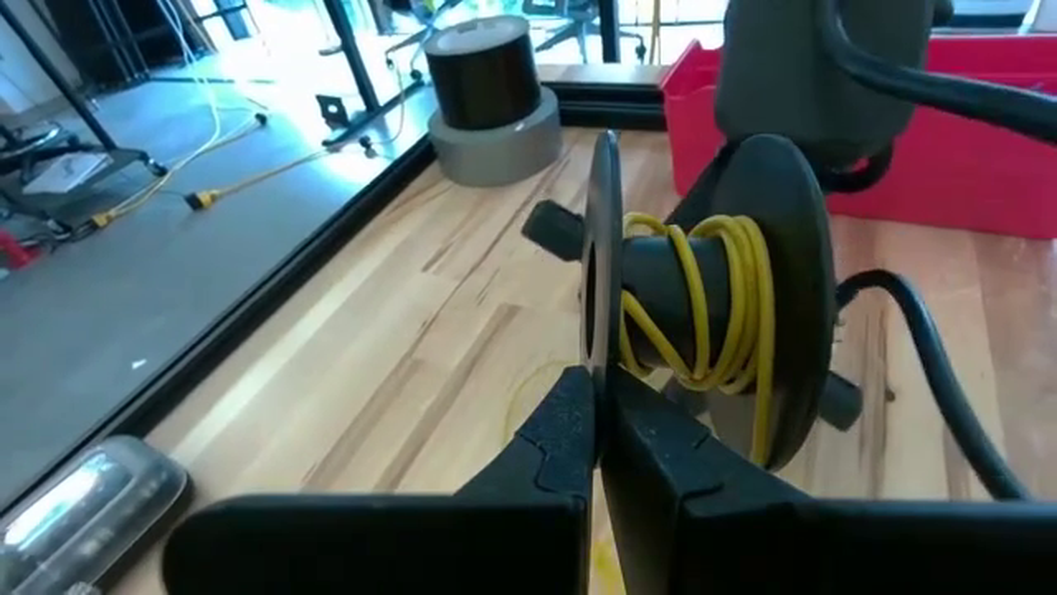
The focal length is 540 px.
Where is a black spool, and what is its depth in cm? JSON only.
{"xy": [479, 52], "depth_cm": 46.8}
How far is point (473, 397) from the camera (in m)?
0.346
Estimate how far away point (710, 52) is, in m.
0.457
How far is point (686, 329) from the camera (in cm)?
12.2
